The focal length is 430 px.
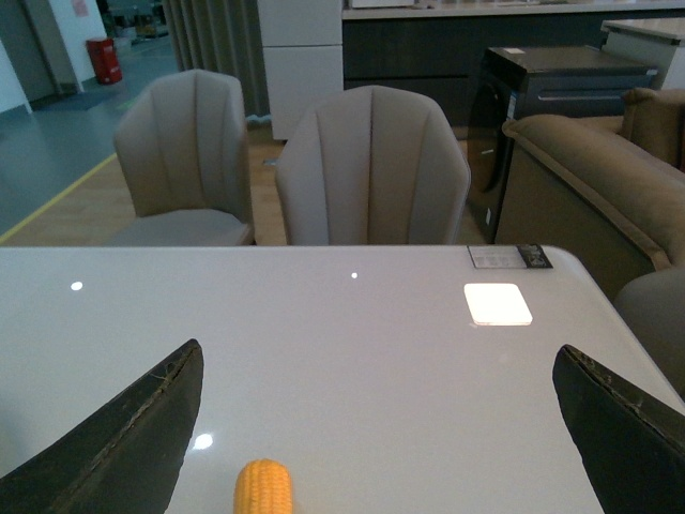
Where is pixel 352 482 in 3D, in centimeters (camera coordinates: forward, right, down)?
(43.0, 1.0, 22.3)

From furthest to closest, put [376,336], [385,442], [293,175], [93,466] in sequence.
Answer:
[293,175] > [376,336] > [385,442] > [93,466]

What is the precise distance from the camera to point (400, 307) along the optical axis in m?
0.676

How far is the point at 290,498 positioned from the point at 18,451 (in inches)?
12.69

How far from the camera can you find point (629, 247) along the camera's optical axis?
41.81 inches

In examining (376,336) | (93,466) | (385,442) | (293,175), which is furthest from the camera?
(293,175)

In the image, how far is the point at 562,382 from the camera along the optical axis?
0.317 ft

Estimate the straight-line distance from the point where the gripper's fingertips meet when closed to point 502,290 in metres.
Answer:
0.660

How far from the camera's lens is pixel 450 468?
17.54 inches

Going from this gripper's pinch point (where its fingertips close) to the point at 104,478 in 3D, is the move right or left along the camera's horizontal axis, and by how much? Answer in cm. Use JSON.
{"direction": "left", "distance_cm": 4.4}

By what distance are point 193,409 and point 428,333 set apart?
55.9 cm

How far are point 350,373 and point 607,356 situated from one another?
0.355 metres

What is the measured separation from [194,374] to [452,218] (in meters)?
0.931

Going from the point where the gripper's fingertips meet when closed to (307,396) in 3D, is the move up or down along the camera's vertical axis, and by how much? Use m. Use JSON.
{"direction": "down", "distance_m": 0.144}

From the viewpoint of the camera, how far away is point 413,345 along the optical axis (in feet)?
1.982

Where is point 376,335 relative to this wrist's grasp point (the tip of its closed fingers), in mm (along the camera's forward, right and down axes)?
(522, 41, 85)

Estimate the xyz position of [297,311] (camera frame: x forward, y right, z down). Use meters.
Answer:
(0.673, -0.072, 0.077)

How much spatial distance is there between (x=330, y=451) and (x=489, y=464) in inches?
6.71

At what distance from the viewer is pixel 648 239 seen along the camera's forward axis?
98.5 centimetres

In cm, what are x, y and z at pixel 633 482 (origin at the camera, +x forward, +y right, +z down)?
(7.7, 5.3, 4.0)

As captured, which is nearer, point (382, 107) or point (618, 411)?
point (618, 411)

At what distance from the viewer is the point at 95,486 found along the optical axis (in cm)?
6.3

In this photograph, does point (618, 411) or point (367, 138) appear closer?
point (618, 411)

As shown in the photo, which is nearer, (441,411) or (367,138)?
(441,411)

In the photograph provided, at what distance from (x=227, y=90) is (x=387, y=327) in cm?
87.5

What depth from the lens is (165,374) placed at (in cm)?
8.4

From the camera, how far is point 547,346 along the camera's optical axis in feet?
1.967
